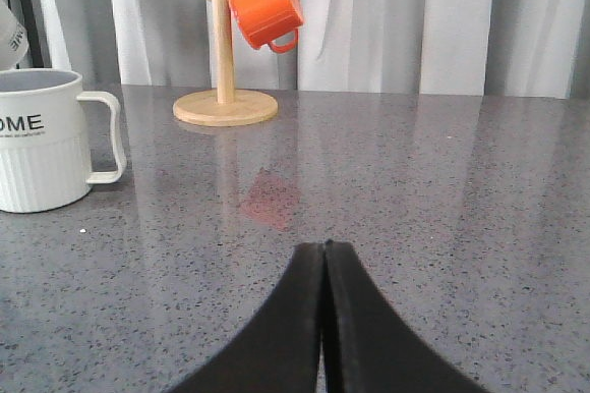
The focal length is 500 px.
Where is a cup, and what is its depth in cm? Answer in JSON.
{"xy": [46, 172], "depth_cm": 38.6}
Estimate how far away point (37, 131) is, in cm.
37.3
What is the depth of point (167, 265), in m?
0.334
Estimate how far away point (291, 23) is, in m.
0.588
